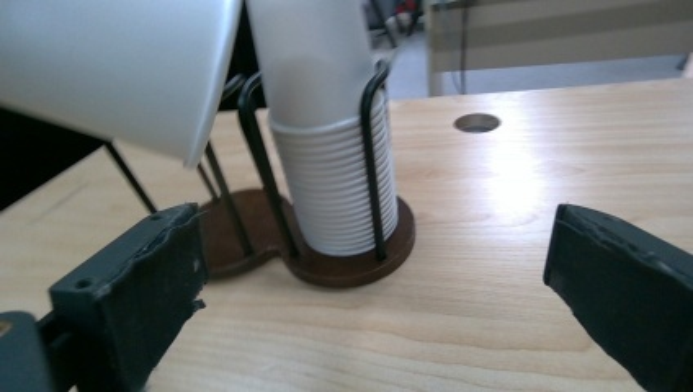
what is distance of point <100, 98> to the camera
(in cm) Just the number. 10.1
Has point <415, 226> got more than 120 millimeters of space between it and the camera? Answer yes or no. yes
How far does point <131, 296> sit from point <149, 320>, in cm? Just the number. 0.8
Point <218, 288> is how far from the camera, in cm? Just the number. 26.5
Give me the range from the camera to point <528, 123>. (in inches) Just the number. 15.0
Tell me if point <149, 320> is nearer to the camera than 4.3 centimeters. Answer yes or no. no
